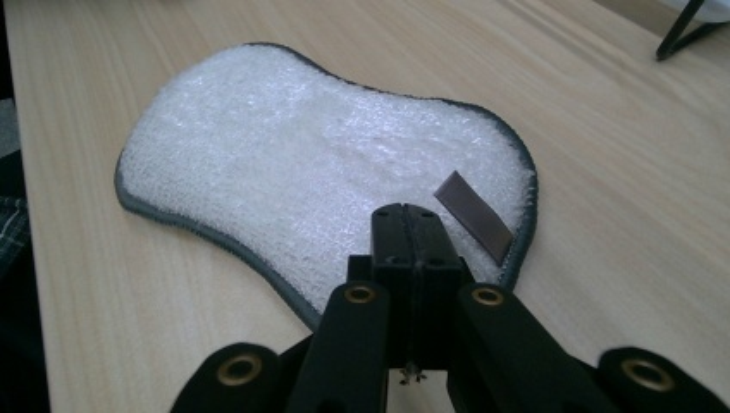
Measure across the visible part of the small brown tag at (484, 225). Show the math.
Actual size ≈ 2.8 cm
Opposite edges: (445, 182), (506, 250)
Apparent size = √((506 − 445)² + (250 − 182)²) = 91 px
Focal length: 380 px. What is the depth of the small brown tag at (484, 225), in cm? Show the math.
Distance = focal length × actual size / apparent size = 380 × 2.8 / 91 = 11.7 cm
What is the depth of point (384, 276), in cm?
7.5
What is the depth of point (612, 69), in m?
0.159
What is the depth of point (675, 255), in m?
0.119
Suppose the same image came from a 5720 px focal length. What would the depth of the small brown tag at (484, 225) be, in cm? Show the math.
Distance = focal length × actual size / apparent size = 5720 × 2.8 / 91 = 176.0 cm
